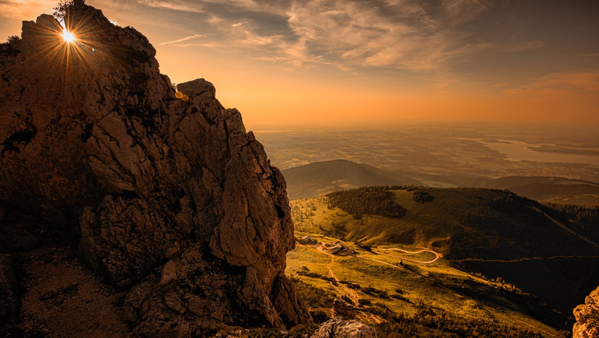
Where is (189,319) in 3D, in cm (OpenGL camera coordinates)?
(-1144, -1565, -2355)

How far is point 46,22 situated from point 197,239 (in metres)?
32.9

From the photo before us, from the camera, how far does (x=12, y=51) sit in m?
27.1

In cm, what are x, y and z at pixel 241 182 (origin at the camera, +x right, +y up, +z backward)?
(-742, -167, -2886)

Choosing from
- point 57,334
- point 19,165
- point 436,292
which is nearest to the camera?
point 57,334

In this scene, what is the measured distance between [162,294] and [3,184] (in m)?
22.9

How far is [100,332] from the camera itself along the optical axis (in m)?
21.5

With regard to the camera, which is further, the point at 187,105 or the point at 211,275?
the point at 187,105

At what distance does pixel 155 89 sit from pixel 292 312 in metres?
35.6

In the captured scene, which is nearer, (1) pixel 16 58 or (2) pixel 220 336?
(2) pixel 220 336

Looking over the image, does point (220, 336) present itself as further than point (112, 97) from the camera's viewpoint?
No

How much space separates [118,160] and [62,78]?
1191cm

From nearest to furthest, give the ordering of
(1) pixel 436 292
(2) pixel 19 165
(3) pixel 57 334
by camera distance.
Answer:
1. (3) pixel 57 334
2. (2) pixel 19 165
3. (1) pixel 436 292

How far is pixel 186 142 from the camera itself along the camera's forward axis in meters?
30.3

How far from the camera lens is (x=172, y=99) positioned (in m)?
32.6

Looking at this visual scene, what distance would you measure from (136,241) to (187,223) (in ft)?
19.1

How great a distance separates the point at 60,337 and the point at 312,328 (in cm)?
2331

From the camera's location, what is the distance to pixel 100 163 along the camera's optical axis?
90.8 feet

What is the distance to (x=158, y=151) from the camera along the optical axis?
2998 cm

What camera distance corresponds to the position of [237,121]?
3127 centimetres

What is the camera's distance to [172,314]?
23.6 m

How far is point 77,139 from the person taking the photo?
92.0ft

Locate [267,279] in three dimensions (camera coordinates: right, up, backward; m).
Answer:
(-4.10, -14.20, -28.97)
